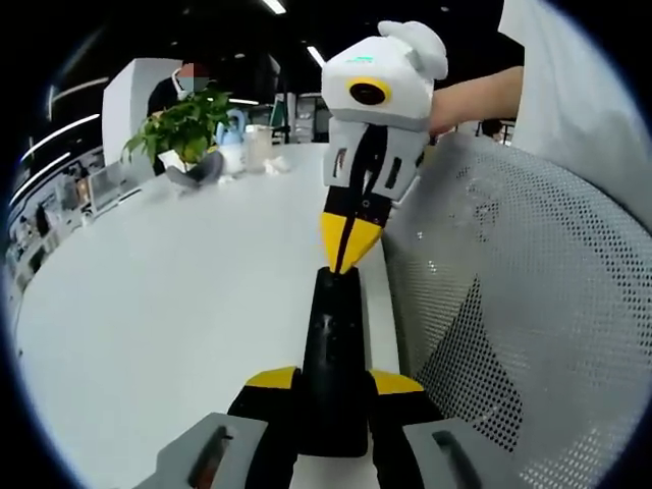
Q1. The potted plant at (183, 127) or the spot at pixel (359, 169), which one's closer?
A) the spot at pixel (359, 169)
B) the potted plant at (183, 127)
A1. A

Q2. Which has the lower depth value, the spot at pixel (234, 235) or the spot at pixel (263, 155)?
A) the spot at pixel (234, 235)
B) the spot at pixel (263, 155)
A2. A

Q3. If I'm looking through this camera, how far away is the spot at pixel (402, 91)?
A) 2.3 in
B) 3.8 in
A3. B

